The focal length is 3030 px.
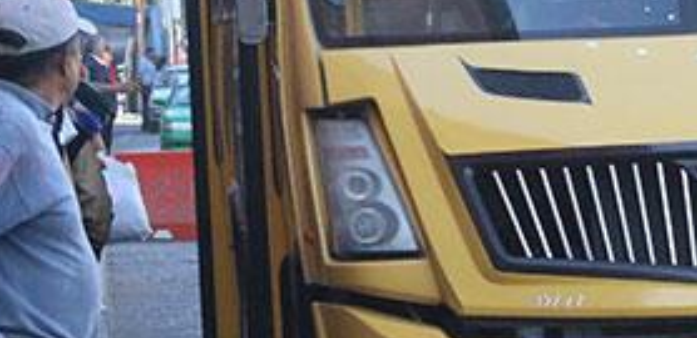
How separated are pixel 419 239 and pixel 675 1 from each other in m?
1.07

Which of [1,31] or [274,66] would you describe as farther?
[274,66]

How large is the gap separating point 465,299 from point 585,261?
1.14ft

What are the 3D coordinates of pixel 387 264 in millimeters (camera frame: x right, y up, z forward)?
(109, -266, 8501)

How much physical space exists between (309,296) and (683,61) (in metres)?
1.30

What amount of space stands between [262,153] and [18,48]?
126 inches

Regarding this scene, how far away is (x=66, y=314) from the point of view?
7130 mm

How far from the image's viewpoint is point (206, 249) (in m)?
12.2

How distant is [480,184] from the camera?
841 cm

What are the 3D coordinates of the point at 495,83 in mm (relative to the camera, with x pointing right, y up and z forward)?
(414, 241, 8565)

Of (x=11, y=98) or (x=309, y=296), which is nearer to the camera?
(x=11, y=98)

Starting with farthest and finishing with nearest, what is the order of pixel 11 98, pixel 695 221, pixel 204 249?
pixel 204 249 → pixel 695 221 → pixel 11 98

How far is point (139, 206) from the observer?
10.5 metres

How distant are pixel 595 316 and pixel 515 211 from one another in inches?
14.6

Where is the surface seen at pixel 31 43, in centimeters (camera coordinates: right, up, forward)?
(-75, 30, 721)

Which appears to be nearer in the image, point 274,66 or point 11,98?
point 11,98

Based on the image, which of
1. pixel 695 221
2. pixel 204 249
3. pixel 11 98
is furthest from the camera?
pixel 204 249

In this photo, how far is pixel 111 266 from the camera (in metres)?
22.5

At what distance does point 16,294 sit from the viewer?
23.2 ft

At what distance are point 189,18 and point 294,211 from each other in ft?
11.0

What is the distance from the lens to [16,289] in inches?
278

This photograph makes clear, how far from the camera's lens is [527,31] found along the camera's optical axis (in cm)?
873

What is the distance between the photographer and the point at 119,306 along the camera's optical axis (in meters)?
19.2
